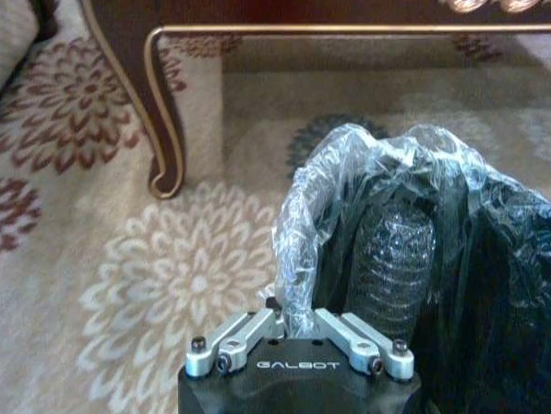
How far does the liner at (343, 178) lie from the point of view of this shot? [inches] 7.8 in
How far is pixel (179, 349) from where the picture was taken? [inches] 21.5 in
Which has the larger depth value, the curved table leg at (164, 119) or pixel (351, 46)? pixel (351, 46)
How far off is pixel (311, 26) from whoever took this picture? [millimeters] 540 mm
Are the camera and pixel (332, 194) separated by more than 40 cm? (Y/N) N
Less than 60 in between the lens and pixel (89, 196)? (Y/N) Y
